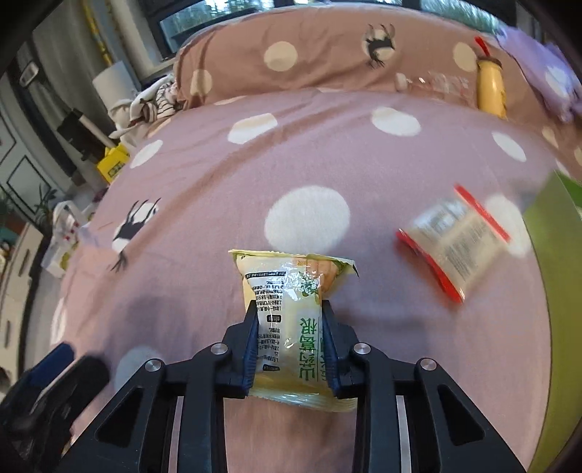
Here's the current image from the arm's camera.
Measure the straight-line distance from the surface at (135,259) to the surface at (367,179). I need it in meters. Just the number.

0.234

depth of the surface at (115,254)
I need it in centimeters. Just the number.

19.4

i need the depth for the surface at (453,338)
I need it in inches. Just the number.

4.2

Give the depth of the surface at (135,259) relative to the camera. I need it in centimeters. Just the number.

18.5

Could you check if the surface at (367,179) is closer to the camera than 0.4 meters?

Yes

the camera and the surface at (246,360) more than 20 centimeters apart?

No

